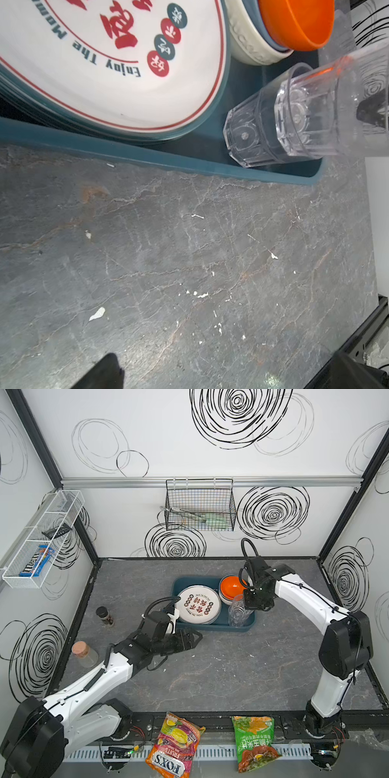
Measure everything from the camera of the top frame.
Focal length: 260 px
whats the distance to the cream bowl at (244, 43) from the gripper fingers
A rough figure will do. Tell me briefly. approx 26 centimeters
